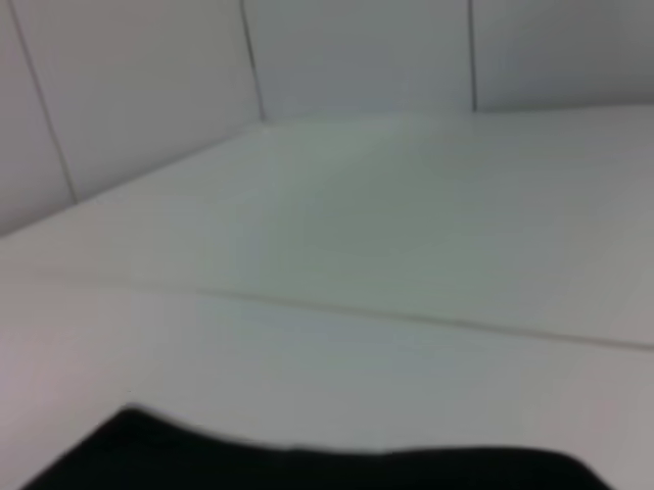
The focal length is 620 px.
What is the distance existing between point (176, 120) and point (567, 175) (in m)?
0.613

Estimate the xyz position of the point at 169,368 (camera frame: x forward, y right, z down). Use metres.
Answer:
(0.408, -0.107, 0.080)

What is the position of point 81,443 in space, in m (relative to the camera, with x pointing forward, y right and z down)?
(0.344, -0.138, 0.108)

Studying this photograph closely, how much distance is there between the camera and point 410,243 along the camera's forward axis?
0.528 metres

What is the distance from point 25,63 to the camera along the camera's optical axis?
2.569 ft

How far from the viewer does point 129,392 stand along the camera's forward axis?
38.9 cm

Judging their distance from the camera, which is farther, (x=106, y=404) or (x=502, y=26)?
(x=502, y=26)

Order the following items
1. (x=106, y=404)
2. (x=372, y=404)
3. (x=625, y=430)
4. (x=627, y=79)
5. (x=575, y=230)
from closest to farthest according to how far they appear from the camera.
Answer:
(x=625, y=430) → (x=372, y=404) → (x=106, y=404) → (x=575, y=230) → (x=627, y=79)

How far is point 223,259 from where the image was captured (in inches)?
22.52

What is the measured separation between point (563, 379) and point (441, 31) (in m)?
0.686

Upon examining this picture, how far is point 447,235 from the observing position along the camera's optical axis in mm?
530

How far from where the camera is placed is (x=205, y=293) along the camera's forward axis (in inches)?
20.05

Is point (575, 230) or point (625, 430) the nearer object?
point (625, 430)

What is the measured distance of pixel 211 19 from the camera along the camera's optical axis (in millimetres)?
1001

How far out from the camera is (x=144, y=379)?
1.315ft

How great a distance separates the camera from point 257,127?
112.1cm

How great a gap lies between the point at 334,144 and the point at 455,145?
20.7cm

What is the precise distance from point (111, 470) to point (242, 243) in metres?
0.310

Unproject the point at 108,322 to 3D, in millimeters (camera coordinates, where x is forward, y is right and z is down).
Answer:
(492, -177, 60)

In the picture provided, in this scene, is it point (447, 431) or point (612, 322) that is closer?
point (447, 431)

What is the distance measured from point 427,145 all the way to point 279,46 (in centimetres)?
36.8

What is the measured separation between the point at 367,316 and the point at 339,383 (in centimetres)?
7.6

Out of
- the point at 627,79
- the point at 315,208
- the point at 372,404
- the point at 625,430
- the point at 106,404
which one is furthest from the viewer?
the point at 627,79
